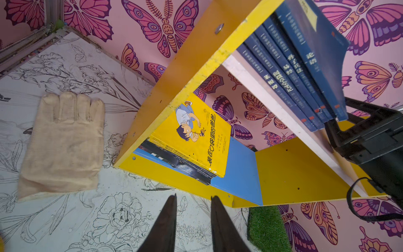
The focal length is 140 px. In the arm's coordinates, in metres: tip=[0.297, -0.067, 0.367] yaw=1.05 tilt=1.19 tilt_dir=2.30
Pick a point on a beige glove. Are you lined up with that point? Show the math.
Beige glove: pixel (62, 144)
Spot straight below the gripper: (94, 224)
Offset right in the image: about -0.118 m
Offset up in the image: about 0.147 m
Image right, in the arm's axes = (cos(yaw), sin(yaw)) = (cos(1.05), sin(1.05)) = (0.498, 0.867)
Image up, in the arm's axes = (-sin(yaw), cos(yaw)) = (-0.867, 0.498)
Move = offset right * image right + offset up * image up = -0.118 * (0.498, 0.867) + 0.147 * (-0.867, 0.498) = (-0.186, -0.029) m
New position = tip + move = (0.297, -0.067) + (-0.186, -0.029) = (0.111, -0.096) m
Distance to move = sqrt((-0.186)^2 + (-0.029)^2) = 0.188 m
Lined up (within 0.02 m)? 0.188 >= 0.02, so no
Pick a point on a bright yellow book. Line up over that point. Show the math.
Bright yellow book: pixel (196, 134)
Spot straight below the gripper: (94, 224)
Offset right in the image: about 0.118 m
Offset up in the image: about 0.155 m
Image right, in the arm's axes = (cos(yaw), sin(yaw)) = (cos(1.05), sin(1.05)) = (0.498, 0.867)
Image up, in the arm's axes = (-sin(yaw), cos(yaw)) = (-0.867, 0.498)
Move = offset right * image right + offset up * image up = 0.118 * (0.498, 0.867) + 0.155 * (-0.867, 0.498) = (-0.076, 0.179) m
New position = tip + move = (0.297, -0.067) + (-0.076, 0.179) = (0.221, 0.112) m
Distance to move = sqrt((-0.076)^2 + 0.179^2) = 0.194 m
Lined up to begin with (within 0.02 m)? 0.194 >= 0.02, so no
